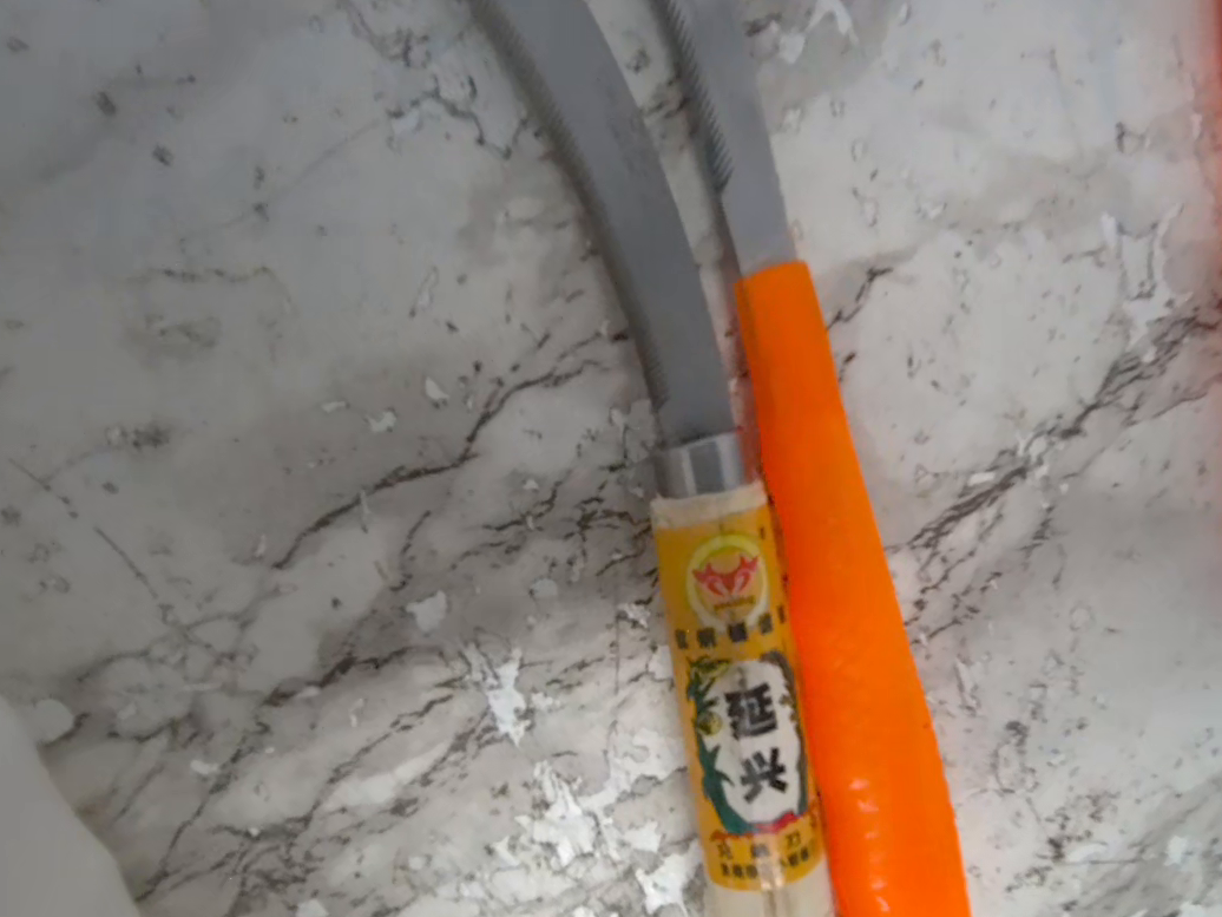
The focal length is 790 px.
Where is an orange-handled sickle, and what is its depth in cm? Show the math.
Location: (886, 805)
Opposite edges: (801, 653), (907, 636)
Size in pixels = √((907 - 801)² + (653 - 636)²) = 107 px
Real size ≈ 2.0 cm
Depth = focal length · real size / size in pixels = 790 · 2.0 / 107 = 14.8 cm
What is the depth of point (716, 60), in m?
0.14
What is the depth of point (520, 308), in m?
0.14
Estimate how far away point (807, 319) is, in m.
0.14
